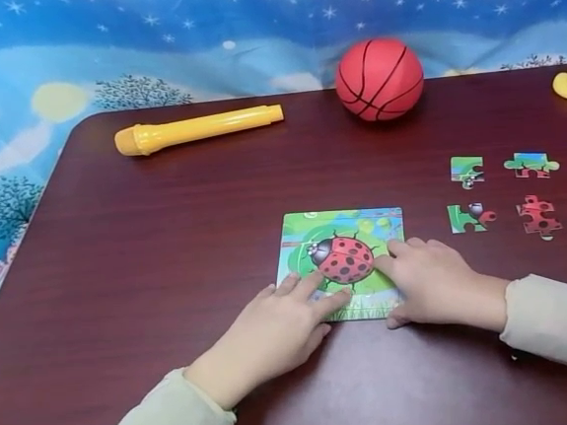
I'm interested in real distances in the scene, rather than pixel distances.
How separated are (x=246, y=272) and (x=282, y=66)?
0.34 metres

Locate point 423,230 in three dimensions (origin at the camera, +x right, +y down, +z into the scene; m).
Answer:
(0.168, 0.026, 0.545)

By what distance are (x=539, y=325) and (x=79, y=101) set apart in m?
0.72

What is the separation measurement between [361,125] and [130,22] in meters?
0.33

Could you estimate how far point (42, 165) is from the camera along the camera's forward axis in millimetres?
734

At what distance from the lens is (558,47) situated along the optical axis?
0.62 metres

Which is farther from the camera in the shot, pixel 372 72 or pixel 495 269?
pixel 372 72

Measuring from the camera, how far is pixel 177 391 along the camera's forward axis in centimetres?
39.9

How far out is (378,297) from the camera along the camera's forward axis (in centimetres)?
51.3

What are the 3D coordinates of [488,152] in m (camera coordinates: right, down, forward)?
(0.275, -0.088, 0.584)

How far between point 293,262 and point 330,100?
0.977 ft

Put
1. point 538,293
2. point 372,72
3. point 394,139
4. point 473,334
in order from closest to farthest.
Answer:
point 538,293, point 473,334, point 372,72, point 394,139

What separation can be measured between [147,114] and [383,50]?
0.40m

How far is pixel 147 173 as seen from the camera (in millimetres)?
708

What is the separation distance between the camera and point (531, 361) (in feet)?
1.46

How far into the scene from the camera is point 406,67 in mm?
561

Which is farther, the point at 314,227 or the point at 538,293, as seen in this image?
the point at 314,227

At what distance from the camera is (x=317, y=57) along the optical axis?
0.64m

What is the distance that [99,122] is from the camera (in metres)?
0.79

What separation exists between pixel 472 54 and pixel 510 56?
68 millimetres

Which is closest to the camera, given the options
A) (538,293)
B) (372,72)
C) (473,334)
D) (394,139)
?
(538,293)

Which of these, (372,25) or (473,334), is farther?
(372,25)

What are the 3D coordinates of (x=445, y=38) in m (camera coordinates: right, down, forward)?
(0.228, -0.276, 0.610)
